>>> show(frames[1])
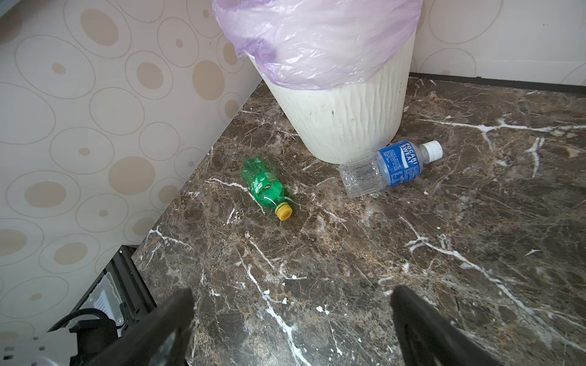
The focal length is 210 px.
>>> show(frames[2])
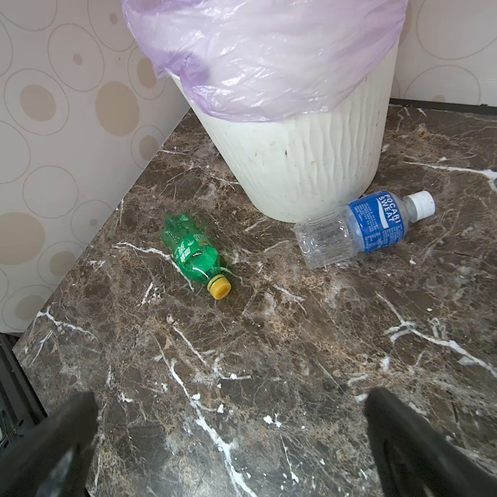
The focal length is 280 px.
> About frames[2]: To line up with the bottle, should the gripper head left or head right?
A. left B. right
B.
